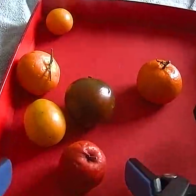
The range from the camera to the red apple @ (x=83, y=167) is 15.2 cm.
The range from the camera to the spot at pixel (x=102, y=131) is 20.2 cm.
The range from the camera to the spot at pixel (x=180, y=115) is 21.9 cm.
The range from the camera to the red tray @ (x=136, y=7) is 28.5 cm.
